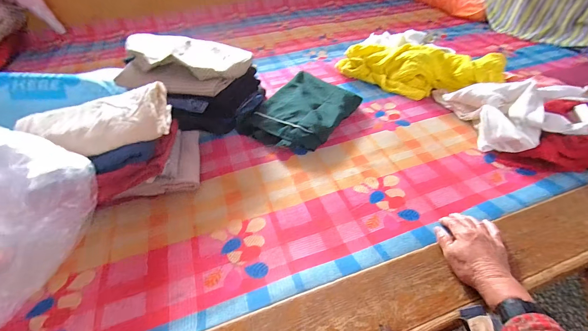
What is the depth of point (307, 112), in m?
0.821
